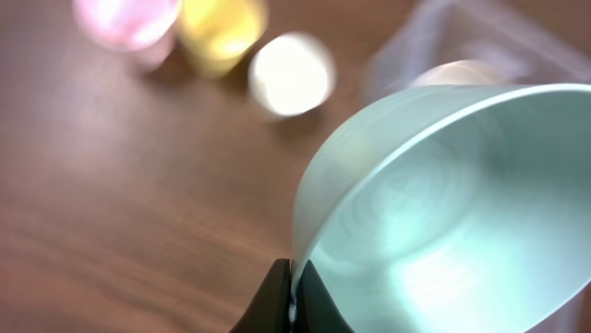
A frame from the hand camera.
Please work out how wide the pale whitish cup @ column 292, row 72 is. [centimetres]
7.7

